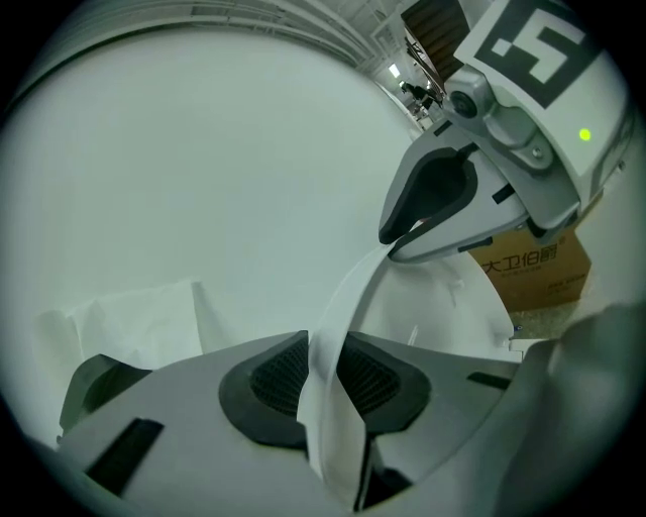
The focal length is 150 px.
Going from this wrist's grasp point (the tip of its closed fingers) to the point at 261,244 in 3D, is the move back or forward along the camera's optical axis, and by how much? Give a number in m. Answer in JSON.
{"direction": "forward", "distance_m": 0.124}

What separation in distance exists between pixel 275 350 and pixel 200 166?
303 mm

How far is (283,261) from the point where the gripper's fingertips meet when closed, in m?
0.166

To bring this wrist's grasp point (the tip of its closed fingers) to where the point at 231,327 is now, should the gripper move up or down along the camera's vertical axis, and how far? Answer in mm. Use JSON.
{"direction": "down", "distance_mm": 43}

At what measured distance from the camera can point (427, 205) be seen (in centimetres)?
12.2

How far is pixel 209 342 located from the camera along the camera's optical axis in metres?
0.161

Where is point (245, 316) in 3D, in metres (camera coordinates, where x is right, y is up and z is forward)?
(-0.112, -0.084, 0.197)

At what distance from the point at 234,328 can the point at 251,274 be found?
0.271 ft

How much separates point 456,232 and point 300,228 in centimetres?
24.4

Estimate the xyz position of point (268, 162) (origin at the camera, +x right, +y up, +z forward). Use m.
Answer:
(-0.113, 0.197, 0.273)

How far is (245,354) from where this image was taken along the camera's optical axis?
2.56 inches

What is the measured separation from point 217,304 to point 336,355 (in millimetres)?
176

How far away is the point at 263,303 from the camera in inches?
8.50

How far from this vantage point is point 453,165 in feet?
0.275

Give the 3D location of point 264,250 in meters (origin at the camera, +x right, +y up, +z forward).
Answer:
(-0.095, 0.011, 0.235)

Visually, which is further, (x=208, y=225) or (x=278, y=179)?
(x=278, y=179)

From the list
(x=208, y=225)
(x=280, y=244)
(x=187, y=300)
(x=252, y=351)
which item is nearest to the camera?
(x=252, y=351)

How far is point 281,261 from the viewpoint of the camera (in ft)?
0.810

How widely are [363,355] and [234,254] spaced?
0.693 feet

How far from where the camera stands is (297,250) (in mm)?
268

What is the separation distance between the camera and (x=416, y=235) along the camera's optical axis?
102mm

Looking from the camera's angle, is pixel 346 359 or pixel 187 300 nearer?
pixel 346 359

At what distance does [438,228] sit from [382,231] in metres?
0.052

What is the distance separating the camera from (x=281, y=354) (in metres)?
0.073

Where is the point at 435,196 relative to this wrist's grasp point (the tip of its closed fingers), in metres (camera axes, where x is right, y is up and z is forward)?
(0.094, 0.110, 0.006)

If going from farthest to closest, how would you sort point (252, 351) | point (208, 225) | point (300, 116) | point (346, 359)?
point (300, 116) → point (208, 225) → point (346, 359) → point (252, 351)

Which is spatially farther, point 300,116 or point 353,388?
point 300,116
